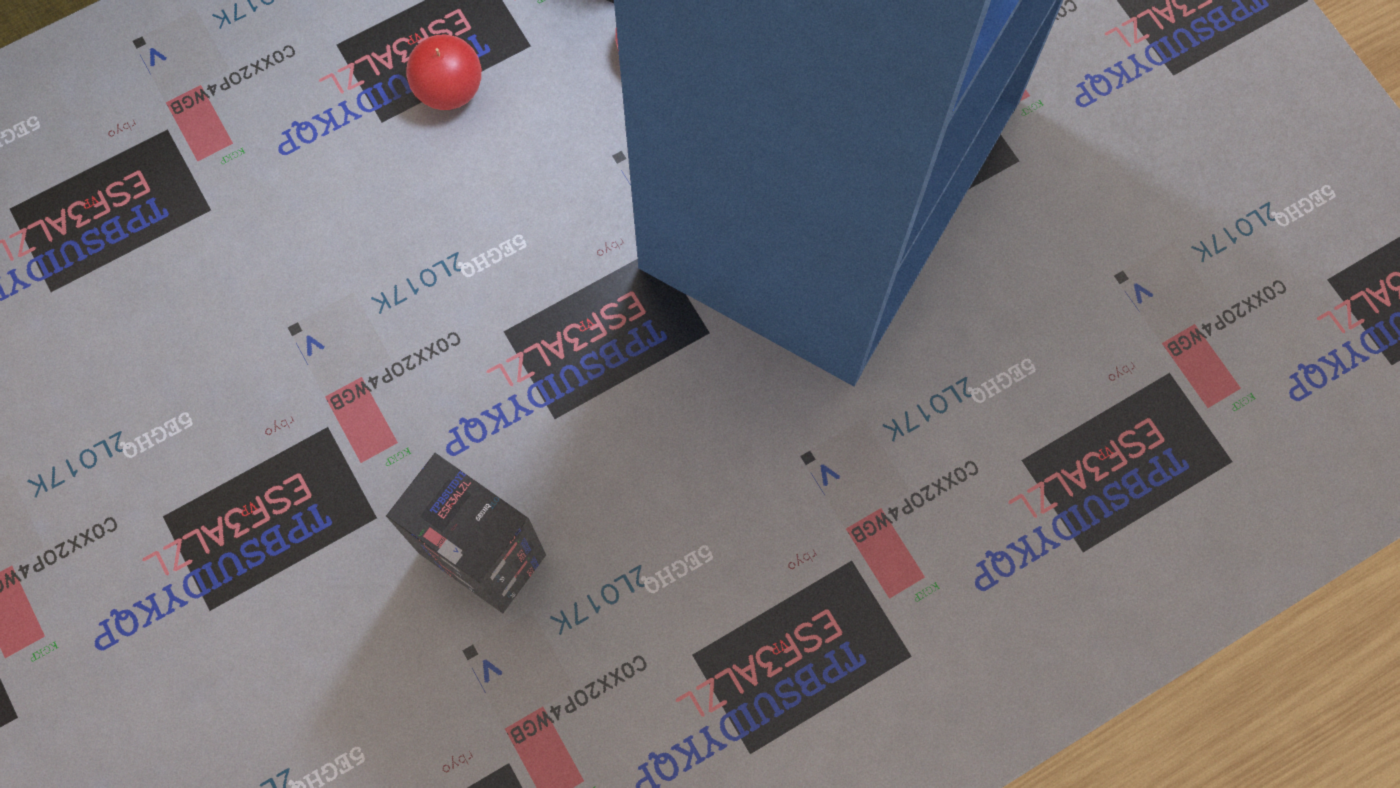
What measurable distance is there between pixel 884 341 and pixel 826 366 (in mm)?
61

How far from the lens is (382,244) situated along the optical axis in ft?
4.60

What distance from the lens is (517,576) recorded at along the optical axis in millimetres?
1267

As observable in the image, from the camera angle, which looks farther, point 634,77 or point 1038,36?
point 1038,36

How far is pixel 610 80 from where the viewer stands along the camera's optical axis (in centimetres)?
145.2

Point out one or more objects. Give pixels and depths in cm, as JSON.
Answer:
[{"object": "box", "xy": [468, 532], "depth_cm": 117.4}]

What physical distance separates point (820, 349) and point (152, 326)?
1.949 feet

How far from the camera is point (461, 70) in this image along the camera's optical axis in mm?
1392

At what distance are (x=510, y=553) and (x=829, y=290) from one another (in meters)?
0.32

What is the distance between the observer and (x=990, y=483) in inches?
52.77

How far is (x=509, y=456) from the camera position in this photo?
52.97 inches

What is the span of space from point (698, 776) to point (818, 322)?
0.39m

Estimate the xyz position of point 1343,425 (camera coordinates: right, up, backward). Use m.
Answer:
(0.565, -0.028, -1.357)

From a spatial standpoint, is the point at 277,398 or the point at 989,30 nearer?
the point at 989,30

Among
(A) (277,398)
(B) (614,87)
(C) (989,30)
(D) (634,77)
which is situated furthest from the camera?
(B) (614,87)

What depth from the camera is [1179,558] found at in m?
1.32

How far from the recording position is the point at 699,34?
942 mm

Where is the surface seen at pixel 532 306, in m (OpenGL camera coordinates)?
(-0.150, 0.078, -1.386)
